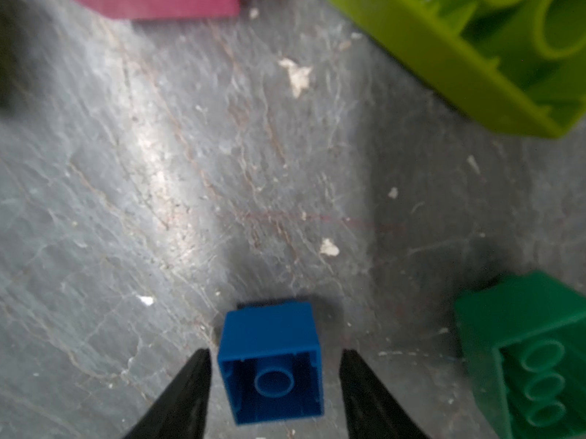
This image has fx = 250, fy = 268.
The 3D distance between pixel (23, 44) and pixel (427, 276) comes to 14.1 cm.
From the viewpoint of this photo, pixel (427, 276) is 9.7 cm away.
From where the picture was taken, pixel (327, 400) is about 12.1 cm away.
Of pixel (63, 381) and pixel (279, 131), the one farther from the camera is pixel (63, 381).
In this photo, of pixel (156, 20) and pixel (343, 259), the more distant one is pixel (343, 259).
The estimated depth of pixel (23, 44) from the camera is 6.0 cm.
